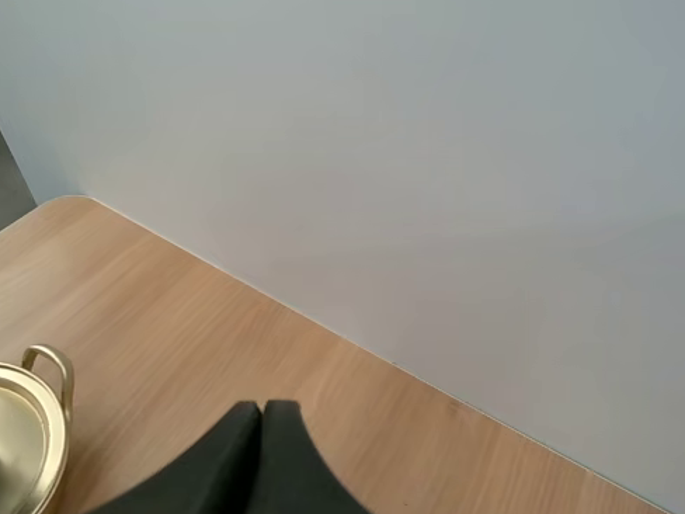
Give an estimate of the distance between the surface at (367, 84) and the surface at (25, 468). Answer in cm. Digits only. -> 37.2
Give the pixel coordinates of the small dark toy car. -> No small dark toy car in view
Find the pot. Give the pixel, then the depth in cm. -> (9, 471), 38.7 centimetres
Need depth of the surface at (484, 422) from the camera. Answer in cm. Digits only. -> 52.8
